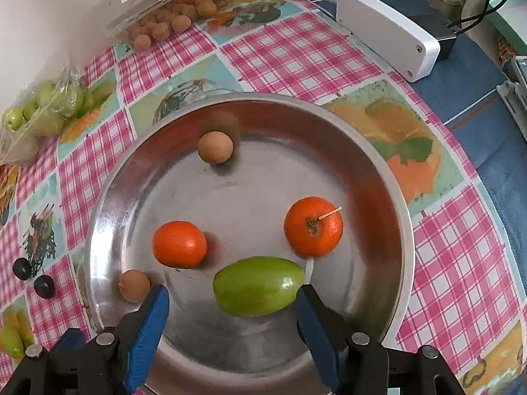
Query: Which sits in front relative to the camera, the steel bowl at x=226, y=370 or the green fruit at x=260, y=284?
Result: The green fruit.
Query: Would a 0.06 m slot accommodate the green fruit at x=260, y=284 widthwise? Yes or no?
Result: Yes.
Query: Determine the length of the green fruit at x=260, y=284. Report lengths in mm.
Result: 52 mm.
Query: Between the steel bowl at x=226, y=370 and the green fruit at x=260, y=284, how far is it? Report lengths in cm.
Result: 9 cm.
